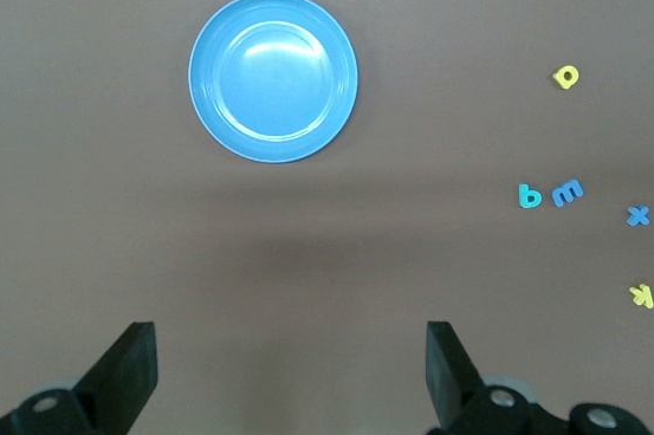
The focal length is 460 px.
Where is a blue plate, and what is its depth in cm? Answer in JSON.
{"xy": [272, 62], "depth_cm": 55.0}
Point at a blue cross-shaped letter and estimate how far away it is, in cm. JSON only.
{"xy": [638, 218], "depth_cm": 58.6}
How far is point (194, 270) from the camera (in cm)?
59.7
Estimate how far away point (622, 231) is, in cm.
59.1
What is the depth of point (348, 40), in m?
0.527
